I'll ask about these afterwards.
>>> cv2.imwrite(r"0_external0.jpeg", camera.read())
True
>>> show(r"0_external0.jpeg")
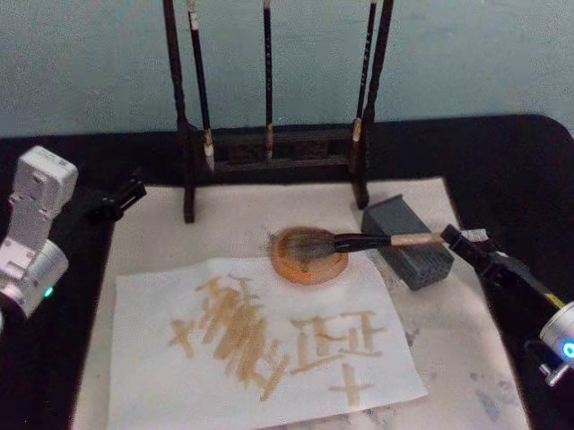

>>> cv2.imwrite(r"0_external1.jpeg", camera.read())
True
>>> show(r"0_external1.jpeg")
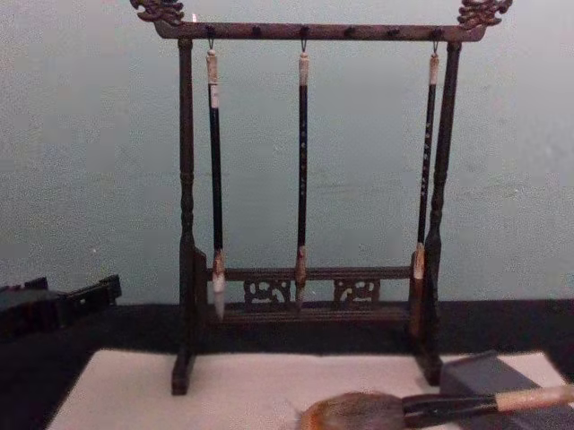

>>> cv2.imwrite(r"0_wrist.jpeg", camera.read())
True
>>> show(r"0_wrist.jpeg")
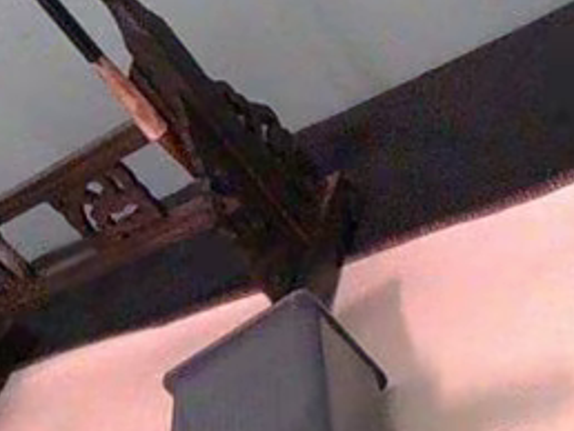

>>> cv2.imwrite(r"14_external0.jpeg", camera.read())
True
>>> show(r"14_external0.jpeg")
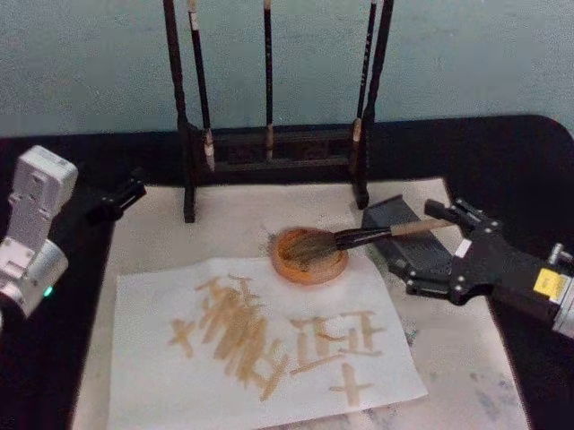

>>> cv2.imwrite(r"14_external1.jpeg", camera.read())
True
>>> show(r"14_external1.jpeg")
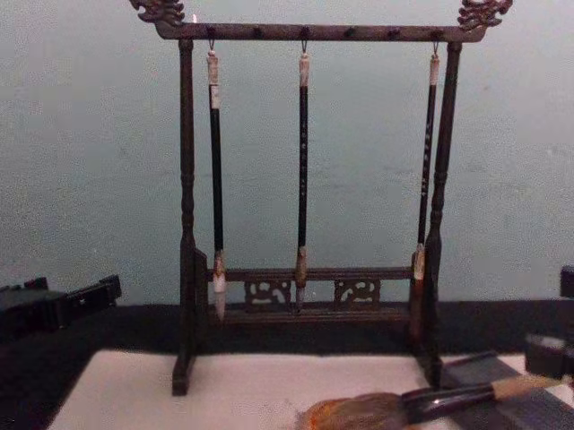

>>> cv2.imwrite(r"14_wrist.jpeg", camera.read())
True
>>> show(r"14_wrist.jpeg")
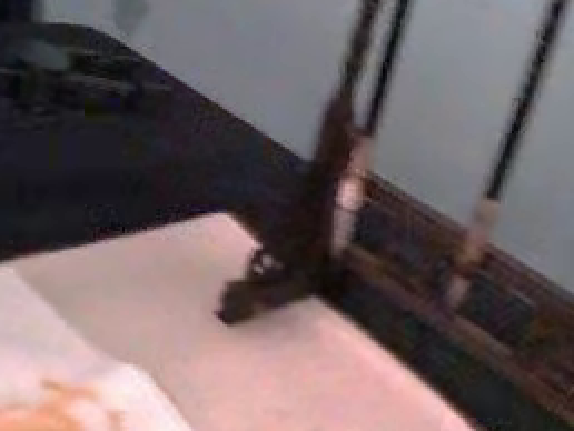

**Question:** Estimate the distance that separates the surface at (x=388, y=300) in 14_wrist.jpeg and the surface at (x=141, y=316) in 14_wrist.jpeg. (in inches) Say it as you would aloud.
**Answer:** Seven inches

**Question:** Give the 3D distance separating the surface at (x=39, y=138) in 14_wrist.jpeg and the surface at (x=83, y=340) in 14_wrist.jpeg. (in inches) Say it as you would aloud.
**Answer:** Ten inches

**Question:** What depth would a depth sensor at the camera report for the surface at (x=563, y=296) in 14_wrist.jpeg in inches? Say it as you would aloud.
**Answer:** Sixteen inches

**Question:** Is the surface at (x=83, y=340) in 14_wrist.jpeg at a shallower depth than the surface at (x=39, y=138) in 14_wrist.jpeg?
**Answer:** Yes

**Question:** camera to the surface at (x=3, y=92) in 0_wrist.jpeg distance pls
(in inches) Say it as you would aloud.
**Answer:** Twenty-three inches

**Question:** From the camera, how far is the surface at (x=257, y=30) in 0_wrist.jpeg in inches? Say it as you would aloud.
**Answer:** Twenty inches

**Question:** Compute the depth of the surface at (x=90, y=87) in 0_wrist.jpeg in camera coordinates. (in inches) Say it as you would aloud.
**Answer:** Twenty-two inches

